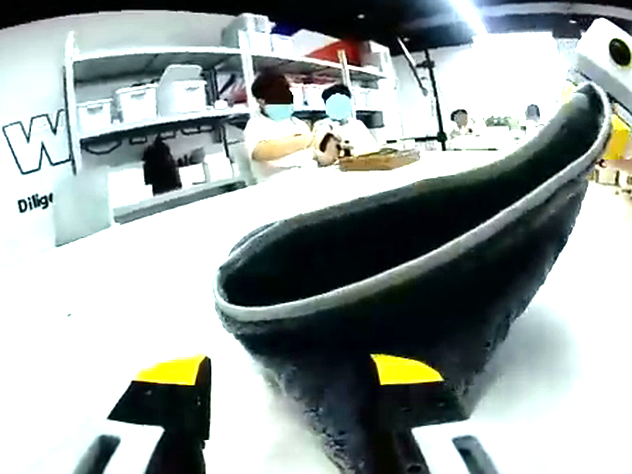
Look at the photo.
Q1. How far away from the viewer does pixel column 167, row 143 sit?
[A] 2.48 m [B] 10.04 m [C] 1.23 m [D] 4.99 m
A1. A

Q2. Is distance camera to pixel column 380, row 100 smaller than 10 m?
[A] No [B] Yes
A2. B

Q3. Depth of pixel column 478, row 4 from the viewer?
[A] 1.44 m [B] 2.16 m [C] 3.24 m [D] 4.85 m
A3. C

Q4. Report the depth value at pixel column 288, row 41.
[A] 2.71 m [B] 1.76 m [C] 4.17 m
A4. A

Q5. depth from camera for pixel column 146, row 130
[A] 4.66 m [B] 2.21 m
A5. B

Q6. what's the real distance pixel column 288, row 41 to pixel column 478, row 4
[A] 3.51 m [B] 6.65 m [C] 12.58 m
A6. A

